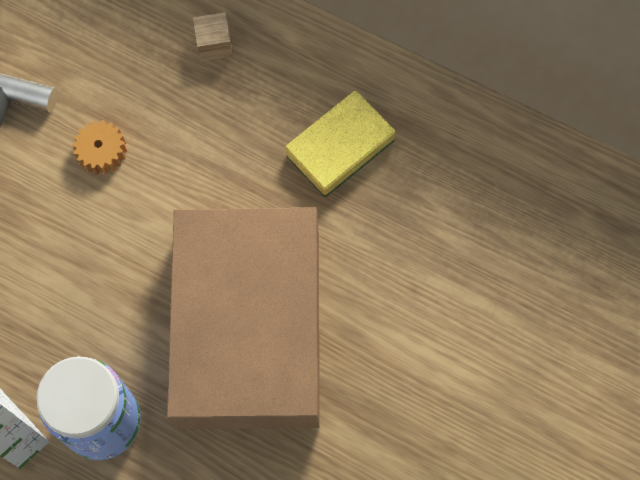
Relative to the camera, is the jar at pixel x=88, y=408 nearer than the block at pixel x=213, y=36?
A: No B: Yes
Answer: B
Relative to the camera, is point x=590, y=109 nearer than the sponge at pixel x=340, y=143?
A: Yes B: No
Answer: B
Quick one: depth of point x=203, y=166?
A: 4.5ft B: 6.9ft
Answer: A
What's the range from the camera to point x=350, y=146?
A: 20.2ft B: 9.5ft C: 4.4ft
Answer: C
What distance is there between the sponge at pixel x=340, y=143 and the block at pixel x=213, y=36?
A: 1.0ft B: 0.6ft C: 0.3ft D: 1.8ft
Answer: B
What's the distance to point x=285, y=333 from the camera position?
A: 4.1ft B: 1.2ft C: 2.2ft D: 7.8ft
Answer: A
